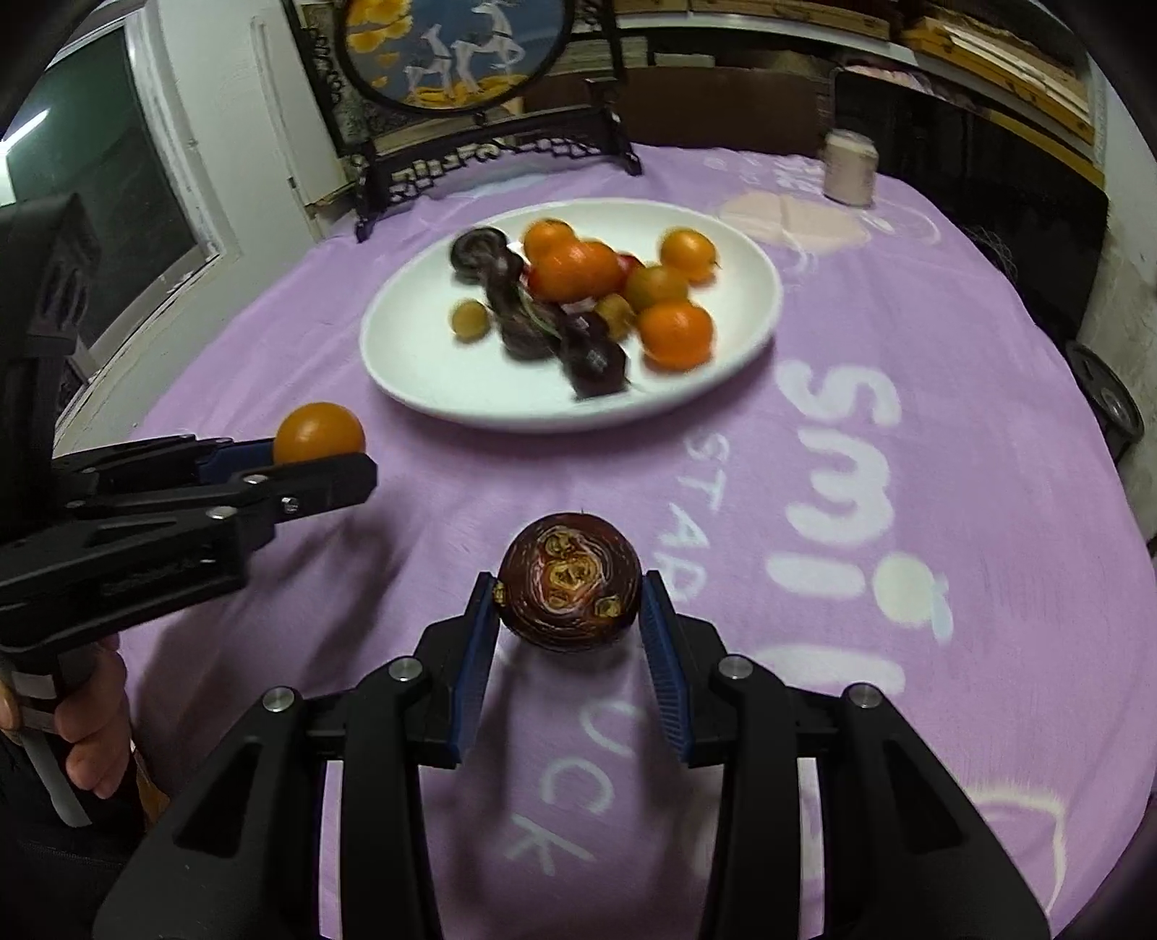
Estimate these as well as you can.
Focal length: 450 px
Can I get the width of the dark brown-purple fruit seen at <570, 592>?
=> About 1.5 inches.
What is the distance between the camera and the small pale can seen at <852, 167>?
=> About 13.3 inches.
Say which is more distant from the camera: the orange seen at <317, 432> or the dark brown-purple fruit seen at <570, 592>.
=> The orange.
